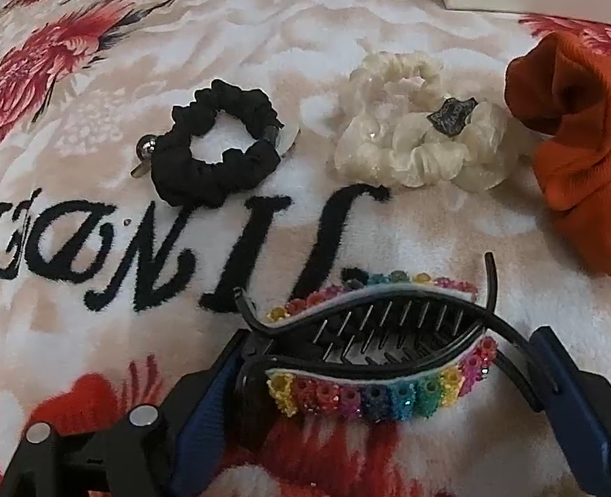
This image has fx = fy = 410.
Query: Who is nearer to the camera, the spot at pixel (477, 421) or the spot at pixel (539, 101)? Return JSON.
Result: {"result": "spot at pixel (477, 421)"}
Query: If you measured from the camera, would the spot at pixel (294, 80) or the spot at pixel (215, 302) be closer? Return JSON.
Result: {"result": "spot at pixel (215, 302)"}
Query: Camera distance of the spot at pixel (117, 189) (cm)? Return JSON.
Result: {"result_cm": 17}
Query: I'd like to know which is nearer the camera: the spot at pixel (312, 301) or the spot at pixel (159, 204). Return JSON.
Result: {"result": "spot at pixel (312, 301)"}
